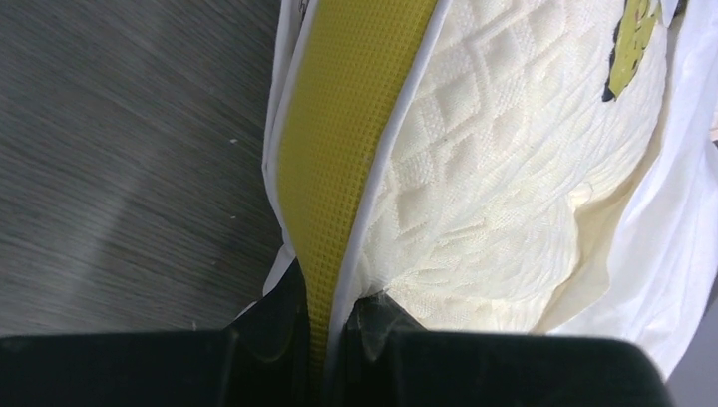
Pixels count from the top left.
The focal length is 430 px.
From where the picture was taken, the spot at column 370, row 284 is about 0.104 metres away.
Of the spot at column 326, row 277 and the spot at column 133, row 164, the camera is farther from the spot at column 133, row 164.
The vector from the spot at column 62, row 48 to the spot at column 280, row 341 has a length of 0.185 metres.
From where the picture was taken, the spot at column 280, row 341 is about 0.075 metres away.
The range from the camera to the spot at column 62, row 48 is 0.183 metres.
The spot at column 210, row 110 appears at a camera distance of 0.225 metres.
